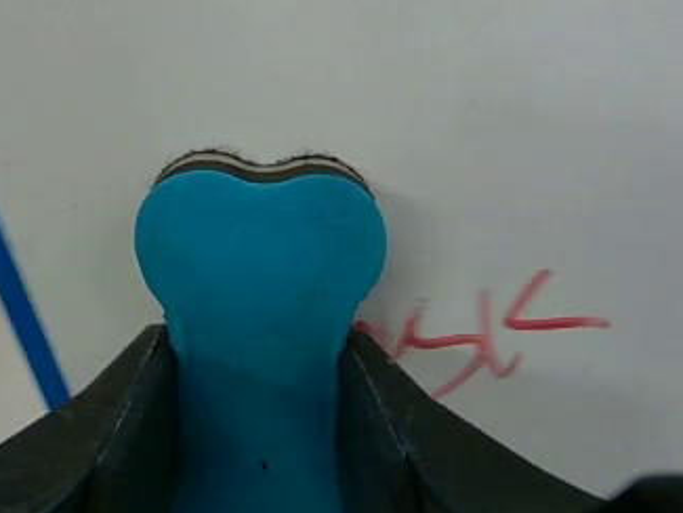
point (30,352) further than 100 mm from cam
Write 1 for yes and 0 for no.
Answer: 1
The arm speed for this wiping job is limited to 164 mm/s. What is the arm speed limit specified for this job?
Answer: 164 mm/s
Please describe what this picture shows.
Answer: The picture shows a dark gripper holding a blue eraser against a whitish surface that bears red handwritten marks and a blue line.
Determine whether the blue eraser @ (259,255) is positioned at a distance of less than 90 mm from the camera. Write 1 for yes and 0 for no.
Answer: 0
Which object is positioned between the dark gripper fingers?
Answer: A blue eraser with a rounded, two-lobed end is between the gripper fingers.
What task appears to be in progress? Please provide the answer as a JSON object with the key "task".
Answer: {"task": "erasing red marks from a white surface with a blue eraser"}
